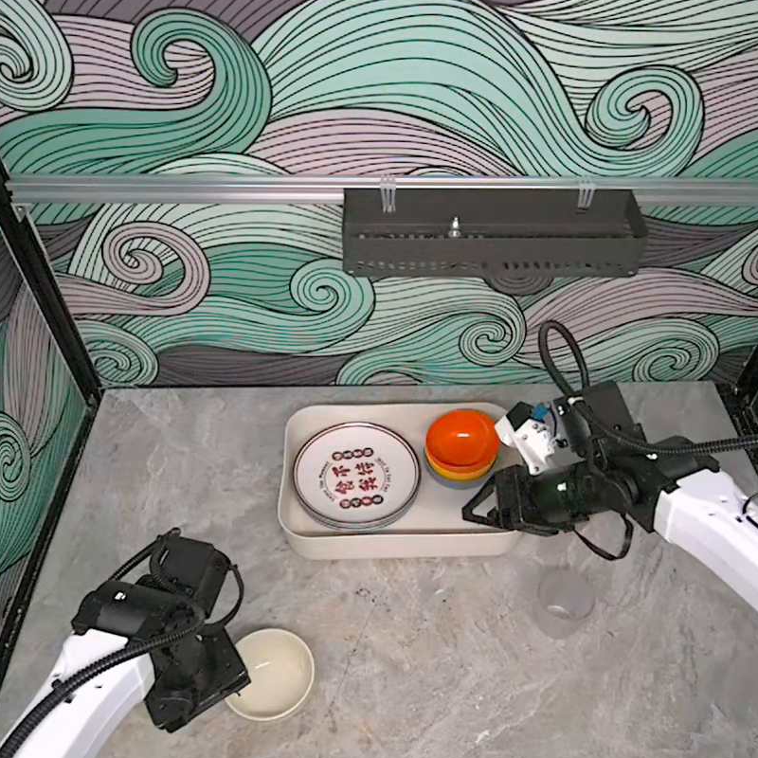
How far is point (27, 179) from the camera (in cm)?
96.8
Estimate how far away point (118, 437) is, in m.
1.175
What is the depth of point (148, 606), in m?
0.558
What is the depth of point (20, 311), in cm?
106.7
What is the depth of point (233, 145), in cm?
95.5
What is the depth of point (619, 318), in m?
1.191
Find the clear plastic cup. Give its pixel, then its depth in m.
(563, 605), 0.965 m
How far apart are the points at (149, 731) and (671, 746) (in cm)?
64.4
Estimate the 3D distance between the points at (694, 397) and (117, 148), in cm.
104.2
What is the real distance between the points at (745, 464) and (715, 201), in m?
0.427
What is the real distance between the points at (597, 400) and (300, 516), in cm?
52.8
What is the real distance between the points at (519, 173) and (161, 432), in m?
0.715
